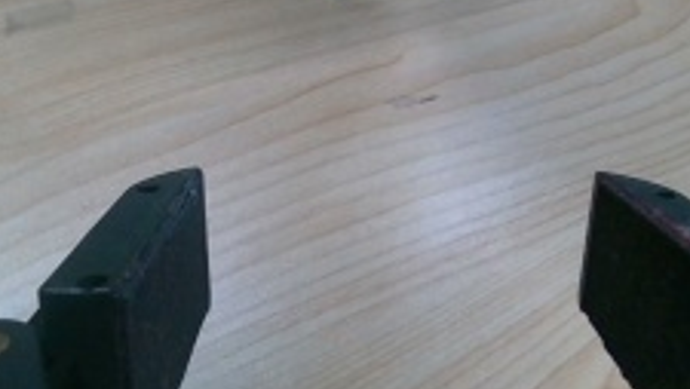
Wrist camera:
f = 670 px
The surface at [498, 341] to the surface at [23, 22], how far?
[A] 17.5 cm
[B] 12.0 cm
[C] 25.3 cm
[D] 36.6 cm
A
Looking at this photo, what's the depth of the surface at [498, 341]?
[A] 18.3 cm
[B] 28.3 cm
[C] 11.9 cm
A
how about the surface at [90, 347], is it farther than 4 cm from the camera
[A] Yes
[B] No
A
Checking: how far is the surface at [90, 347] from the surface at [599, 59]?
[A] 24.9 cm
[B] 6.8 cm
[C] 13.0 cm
A
